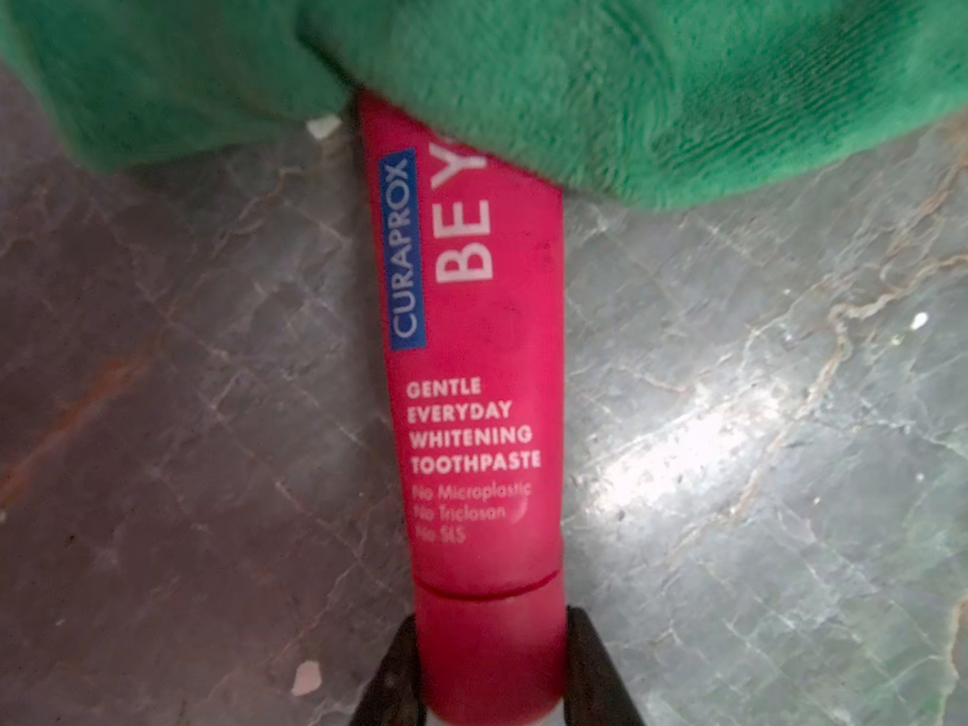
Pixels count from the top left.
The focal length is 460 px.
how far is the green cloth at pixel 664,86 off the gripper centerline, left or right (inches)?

1.2 right

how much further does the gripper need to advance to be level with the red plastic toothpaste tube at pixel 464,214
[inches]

0.7

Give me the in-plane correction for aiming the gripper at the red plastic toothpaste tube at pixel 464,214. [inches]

0.2 left and 3.0 up

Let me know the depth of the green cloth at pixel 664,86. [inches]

3.3

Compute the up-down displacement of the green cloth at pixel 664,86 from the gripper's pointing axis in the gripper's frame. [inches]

3.7 up

